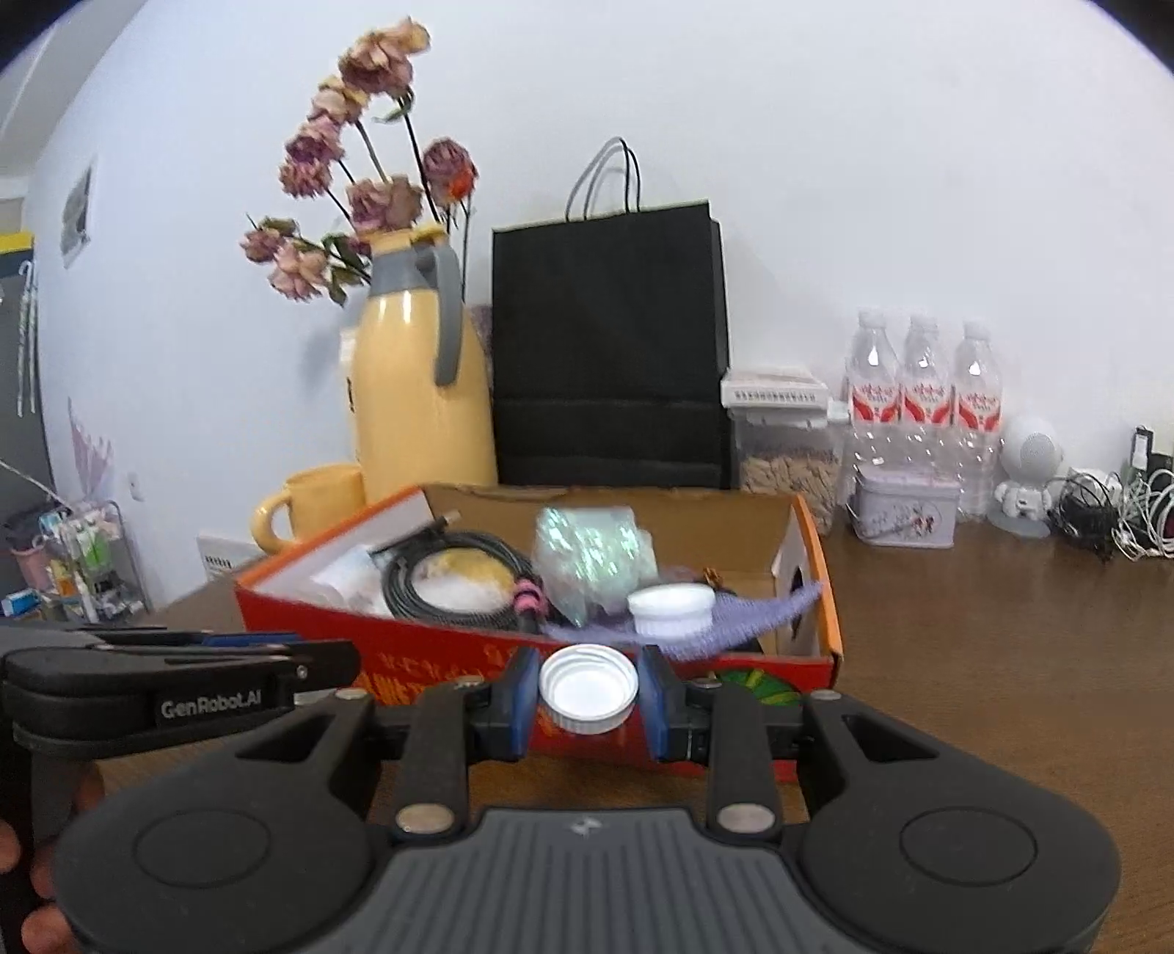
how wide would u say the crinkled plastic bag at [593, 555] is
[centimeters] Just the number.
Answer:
6.4
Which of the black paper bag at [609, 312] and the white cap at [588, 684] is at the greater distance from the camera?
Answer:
black paper bag
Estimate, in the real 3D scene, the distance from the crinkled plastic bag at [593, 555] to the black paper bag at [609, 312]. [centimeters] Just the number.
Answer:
34.8
